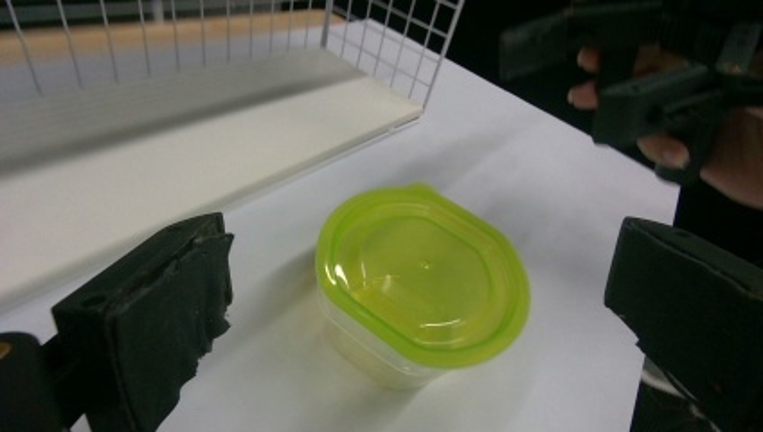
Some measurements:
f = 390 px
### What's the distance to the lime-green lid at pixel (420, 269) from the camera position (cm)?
19.3 cm

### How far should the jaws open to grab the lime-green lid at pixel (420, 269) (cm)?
10.1 cm

